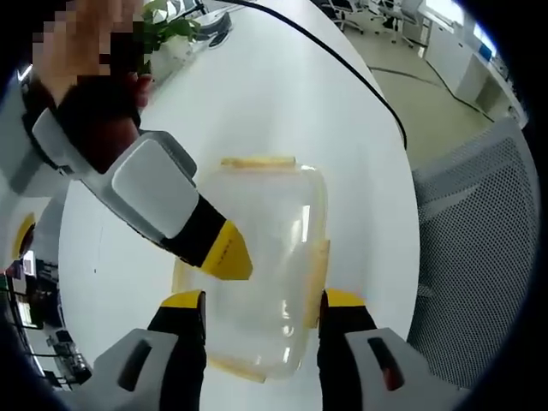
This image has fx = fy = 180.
Quick one: depth of the spot at (187, 312)? No need to be exact. Reply in plain English.
Answer:
I'd estimate 68 millimetres.
does the spot at (235, 123) sit further than 610 millimetres away from the lens
Answer:
No.
Tell me the distance from the viewpoint to the spot at (151, 286). No need to be exact. Reply in plain English.
Answer:
Somewhere near 216 millimetres.
What is the depth value of the spot at (272, 162)? No need to be exact. Reply in plain English.
Answer:
215 millimetres or so.
Looking at this photo, would you say the spot at (355, 304) is nearer to the camera than the spot at (378, 247)?
Answer:
Yes.
